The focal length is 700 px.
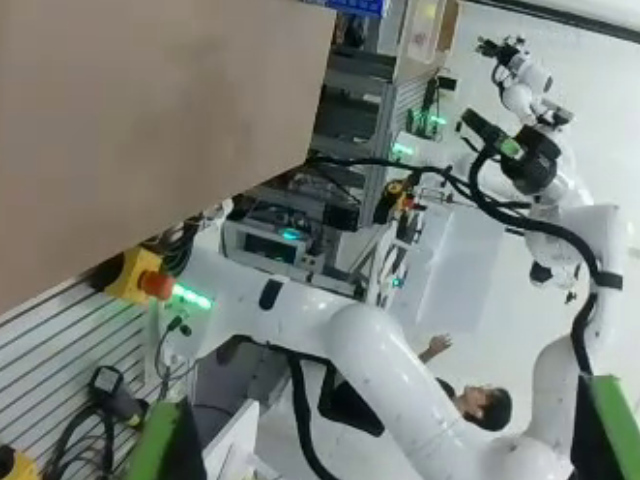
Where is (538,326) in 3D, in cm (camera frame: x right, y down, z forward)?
(140.4, 56.2, 436.0)

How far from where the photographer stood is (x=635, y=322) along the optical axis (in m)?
4.51

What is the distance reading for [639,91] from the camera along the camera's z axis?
409.7cm

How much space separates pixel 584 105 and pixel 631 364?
73.24 inches

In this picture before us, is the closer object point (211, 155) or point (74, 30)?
point (74, 30)

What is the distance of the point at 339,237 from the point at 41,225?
8.422ft

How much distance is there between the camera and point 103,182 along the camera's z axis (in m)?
0.66

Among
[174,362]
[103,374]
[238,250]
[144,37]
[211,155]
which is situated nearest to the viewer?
[144,37]

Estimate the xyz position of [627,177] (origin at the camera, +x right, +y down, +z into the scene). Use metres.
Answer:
(2.009, -0.403, 4.282)

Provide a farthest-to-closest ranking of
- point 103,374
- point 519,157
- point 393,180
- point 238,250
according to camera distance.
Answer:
point 238,250, point 393,180, point 519,157, point 103,374

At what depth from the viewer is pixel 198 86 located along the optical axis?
2.587 ft

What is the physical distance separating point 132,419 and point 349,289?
2.01m

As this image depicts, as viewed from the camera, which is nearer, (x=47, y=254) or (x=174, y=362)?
(x=47, y=254)

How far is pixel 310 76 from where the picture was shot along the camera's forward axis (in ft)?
3.76

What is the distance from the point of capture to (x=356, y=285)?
3.07 metres

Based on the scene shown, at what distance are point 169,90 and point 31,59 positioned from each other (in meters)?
0.23

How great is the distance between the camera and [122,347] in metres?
1.08

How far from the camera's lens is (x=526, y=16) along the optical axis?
4.18 meters

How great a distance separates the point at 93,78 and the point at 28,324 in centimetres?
37.9

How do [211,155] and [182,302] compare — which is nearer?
[211,155]

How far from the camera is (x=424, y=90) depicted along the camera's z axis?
9.784 ft

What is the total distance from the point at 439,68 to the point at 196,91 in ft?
8.26

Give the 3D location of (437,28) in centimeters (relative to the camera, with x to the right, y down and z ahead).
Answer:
(50.4, -90.9, 289.4)
